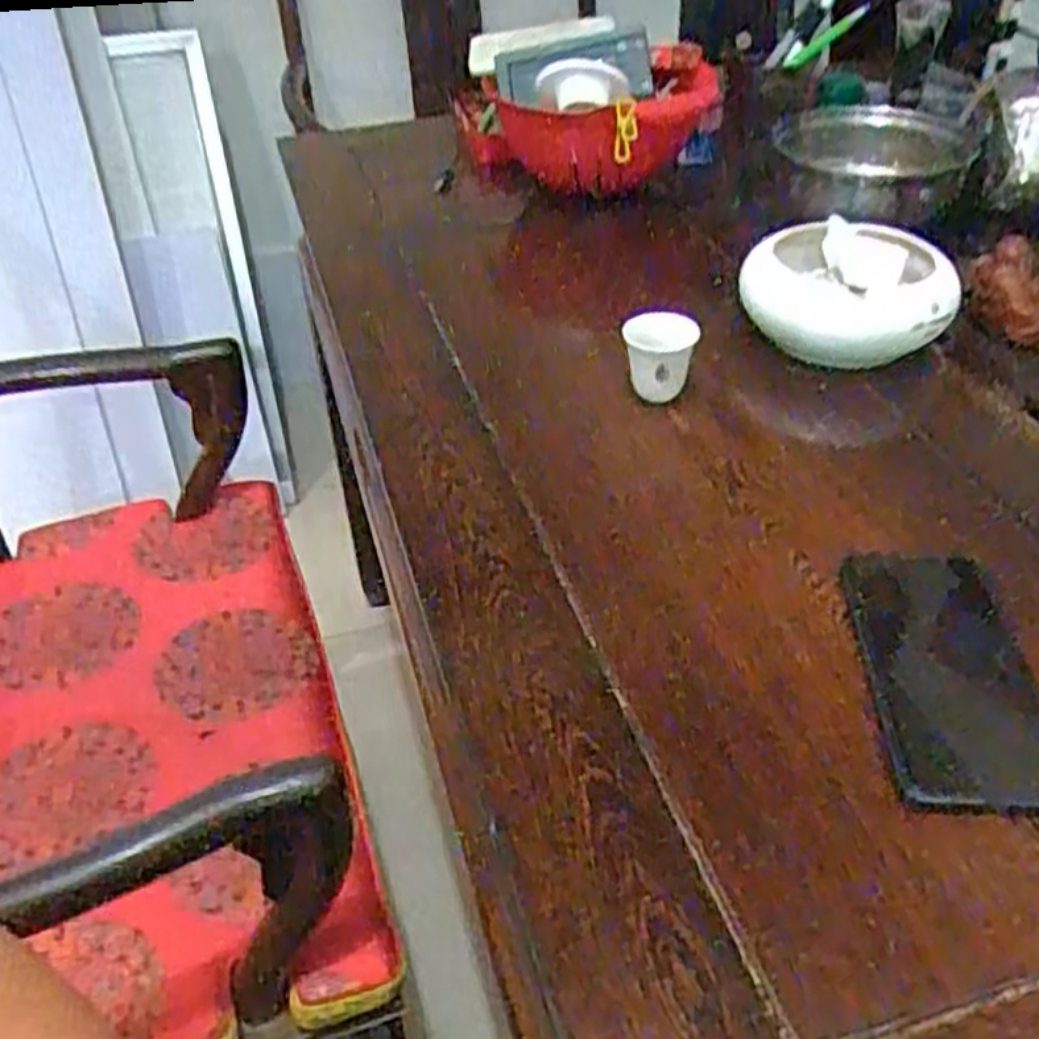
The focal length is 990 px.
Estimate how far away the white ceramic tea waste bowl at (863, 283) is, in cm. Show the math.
Opposite edges: (737, 293), (962, 293)
True span ≈ 16.5 cm
Span in pixels = 962 - 737 = 225 px
Depth = focal length × true span / span in pixels = 990 × 16.5 / 225 = 72.6 cm
